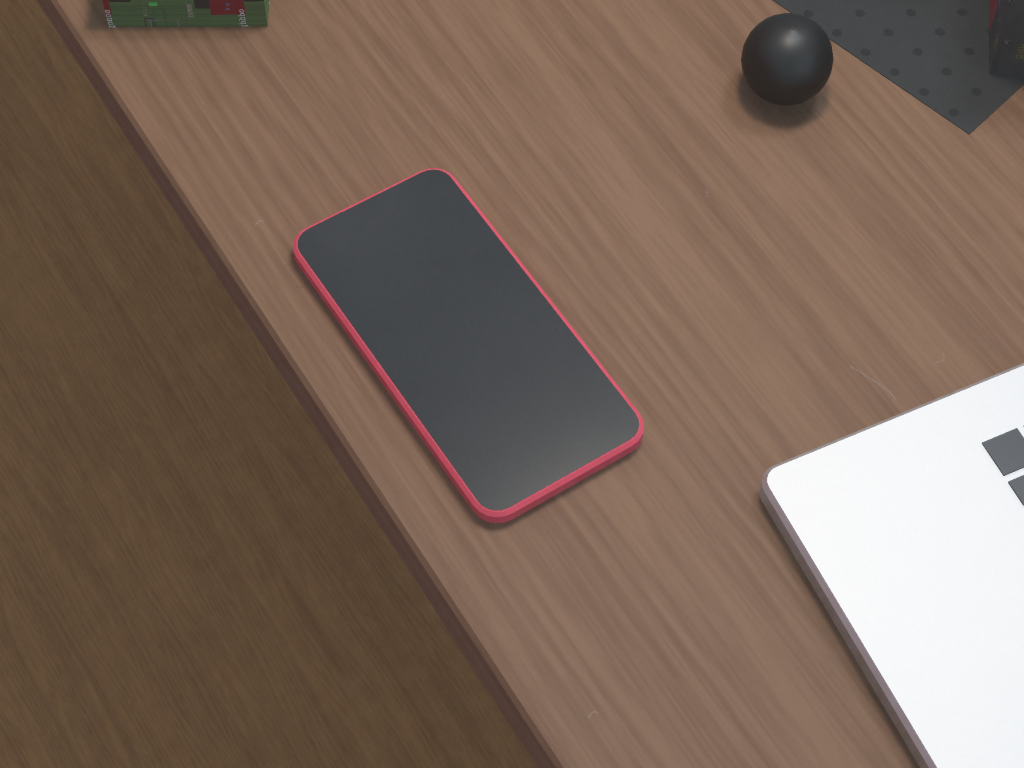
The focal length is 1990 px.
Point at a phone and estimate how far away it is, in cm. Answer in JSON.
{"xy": [468, 344], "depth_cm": 80.3}
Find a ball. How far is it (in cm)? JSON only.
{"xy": [787, 59], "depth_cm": 84.9}
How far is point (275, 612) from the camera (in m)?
1.607
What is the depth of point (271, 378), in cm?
172.4
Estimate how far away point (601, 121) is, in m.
0.875
